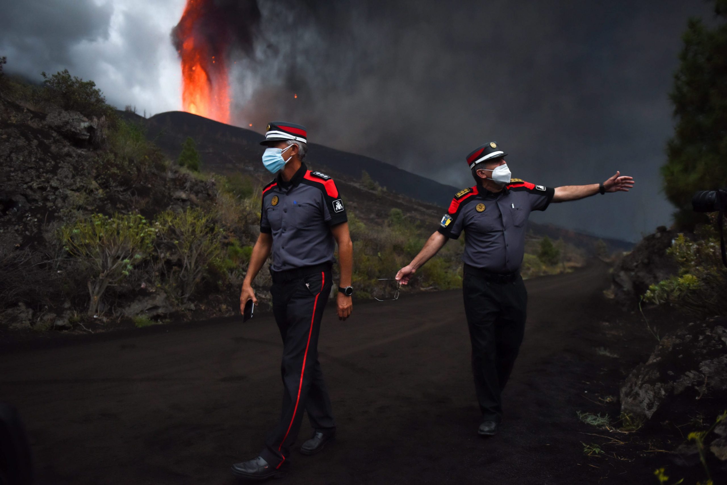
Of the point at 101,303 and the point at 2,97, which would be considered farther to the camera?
the point at 2,97

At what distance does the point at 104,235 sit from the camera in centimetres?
837

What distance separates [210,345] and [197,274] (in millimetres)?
3575

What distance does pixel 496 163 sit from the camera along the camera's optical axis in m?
3.90

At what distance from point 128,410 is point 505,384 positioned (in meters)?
3.40

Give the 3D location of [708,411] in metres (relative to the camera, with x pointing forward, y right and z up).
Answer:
(3.23, 2.48, -1.21)

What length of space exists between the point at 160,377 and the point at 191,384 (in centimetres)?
49

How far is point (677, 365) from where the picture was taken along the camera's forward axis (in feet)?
12.0

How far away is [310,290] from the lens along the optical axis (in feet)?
10.4

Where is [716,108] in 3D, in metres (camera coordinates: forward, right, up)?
(9.56, 7.49, 2.85)

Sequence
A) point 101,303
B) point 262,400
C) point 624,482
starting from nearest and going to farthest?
point 624,482 → point 262,400 → point 101,303

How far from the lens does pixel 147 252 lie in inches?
373

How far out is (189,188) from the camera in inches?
535

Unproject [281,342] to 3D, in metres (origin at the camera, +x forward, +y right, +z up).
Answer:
(6.99, -1.28, -1.56)

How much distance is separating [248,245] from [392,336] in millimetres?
6341

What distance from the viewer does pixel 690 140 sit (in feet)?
33.4

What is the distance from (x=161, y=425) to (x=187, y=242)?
6.76 m

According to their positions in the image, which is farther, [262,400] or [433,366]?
[433,366]

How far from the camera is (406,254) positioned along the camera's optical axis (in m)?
18.8

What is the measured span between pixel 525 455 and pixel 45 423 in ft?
12.6

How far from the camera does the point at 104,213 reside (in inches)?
420

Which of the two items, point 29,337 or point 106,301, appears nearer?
point 29,337

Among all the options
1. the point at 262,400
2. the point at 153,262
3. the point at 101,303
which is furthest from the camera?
the point at 153,262
